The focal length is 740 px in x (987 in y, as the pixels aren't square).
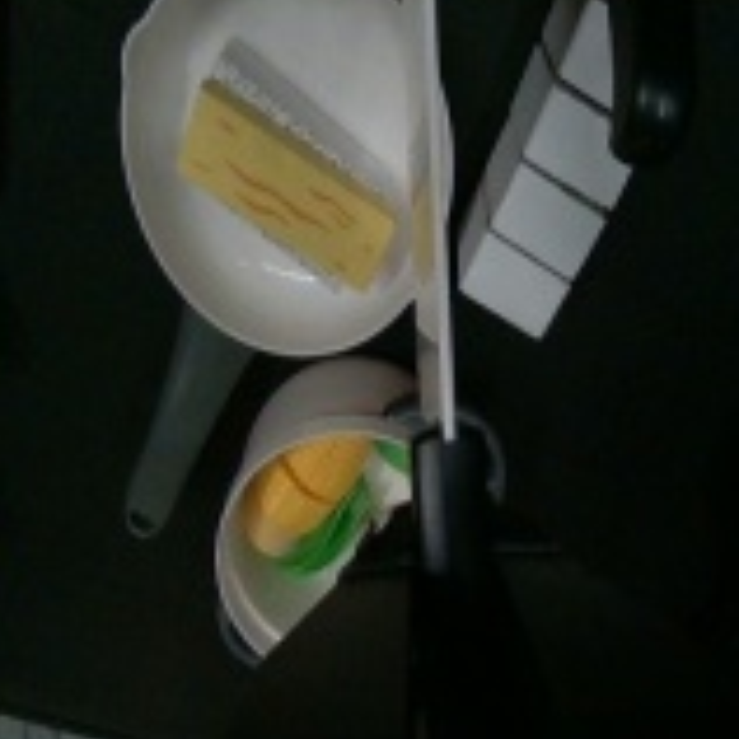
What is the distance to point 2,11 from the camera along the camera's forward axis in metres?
0.274

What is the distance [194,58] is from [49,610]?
246 millimetres

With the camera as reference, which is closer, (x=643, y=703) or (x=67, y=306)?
(x=643, y=703)

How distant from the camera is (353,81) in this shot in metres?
0.275

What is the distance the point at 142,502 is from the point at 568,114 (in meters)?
0.206

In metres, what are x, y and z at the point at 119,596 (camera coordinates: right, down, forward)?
(-0.132, 0.090, 0.390)

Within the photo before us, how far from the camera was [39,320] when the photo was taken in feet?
1.063

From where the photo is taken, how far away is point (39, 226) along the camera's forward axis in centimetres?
30.7

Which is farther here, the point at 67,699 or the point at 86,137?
the point at 67,699

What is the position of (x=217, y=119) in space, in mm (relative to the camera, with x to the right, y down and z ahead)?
(-50, -61, 251)

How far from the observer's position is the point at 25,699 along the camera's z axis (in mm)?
431

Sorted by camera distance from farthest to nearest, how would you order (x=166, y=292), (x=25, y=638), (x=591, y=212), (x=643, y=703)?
(x=25, y=638) → (x=166, y=292) → (x=591, y=212) → (x=643, y=703)

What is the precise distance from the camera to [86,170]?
296 mm

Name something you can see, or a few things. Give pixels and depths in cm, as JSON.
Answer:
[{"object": "yellow wedge", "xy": [278, 137], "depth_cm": 25.4}]

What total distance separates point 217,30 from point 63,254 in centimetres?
10.0

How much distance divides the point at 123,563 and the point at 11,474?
2.44 inches

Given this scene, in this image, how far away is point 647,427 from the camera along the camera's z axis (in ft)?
1.096

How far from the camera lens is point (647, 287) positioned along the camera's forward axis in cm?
30.6
